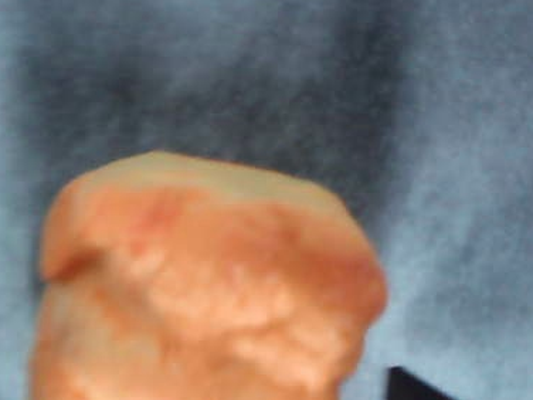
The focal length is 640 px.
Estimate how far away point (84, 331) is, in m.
0.094
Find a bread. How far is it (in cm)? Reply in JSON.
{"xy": [200, 380], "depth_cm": 9.0}
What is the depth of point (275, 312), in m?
0.089
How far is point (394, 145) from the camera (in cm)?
12.3
